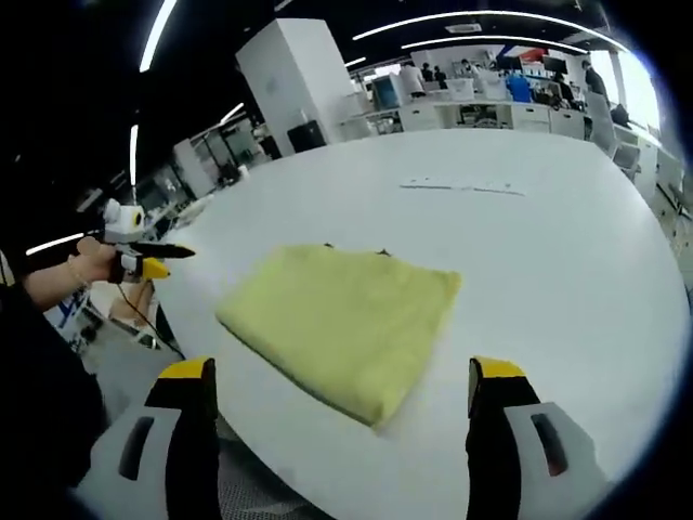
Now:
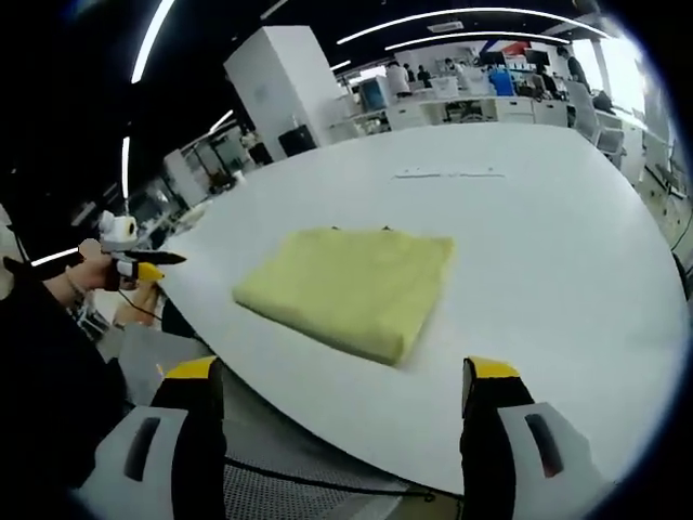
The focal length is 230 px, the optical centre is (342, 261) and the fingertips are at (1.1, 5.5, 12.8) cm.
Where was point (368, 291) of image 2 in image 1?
[355, 332]
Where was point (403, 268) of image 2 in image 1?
[397, 307]
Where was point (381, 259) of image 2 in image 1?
[374, 292]
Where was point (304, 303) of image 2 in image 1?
[285, 337]
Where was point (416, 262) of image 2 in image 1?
[413, 299]
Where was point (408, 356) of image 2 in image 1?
[391, 419]
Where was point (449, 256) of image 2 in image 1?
[453, 298]
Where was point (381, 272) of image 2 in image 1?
[372, 308]
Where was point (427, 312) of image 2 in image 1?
[418, 370]
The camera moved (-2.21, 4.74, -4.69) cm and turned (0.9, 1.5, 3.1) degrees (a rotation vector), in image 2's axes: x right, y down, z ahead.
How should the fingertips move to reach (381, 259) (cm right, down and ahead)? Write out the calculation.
Same point in image 1: (374, 292)
Lens distortion: small
Without the rotation = (374, 292) rotated by (-0.9, -1.5, -3.1) degrees = (370, 294)
Disparity in y = 294 − 259 = 35 px
Pixels from centre = 294 − 261 = 33 px
Depth = (focal length × move down − pixels from centre × move ahead) / disparity = (230 × 4.74 − 33 × (-4.69)) / 35 = (1090.2 − (-154.77)) / 35 = 1244.97 / 35 = 35.6 cm
Right of the camera = (x − centre x) × depth / focal length = (381 − 342) × 35.6 / 230 = 6.0 cm
Down from the camera = (y − centre y) × depth / focal length = (259 − 261) × 35.6 / 230 = -0.3 cm
From the fingertips = (right, down, depth) − fingertips = (6.0, -0.3, 35.6) − (1.1, 5.5, 12.8) = (4.9, -5.8, 22.8) cm
Between the fingers? no
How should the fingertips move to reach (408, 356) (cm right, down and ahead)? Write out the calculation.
Same point in image 1: (391, 419)
Lens distortion: too large to triangulate
Depth by eye ≈ 22.6 cm
Right of the camera ≈ 7.2 cm
Down from the camera ≈ 10.3 cm
From the fingertips = (right, down, depth) − fingertips = (7.2, 10.3, 22.6) − (1.1, 5.5, 12.8) = (6.1, 4.8, 9.8) cm
Between the fingers? no
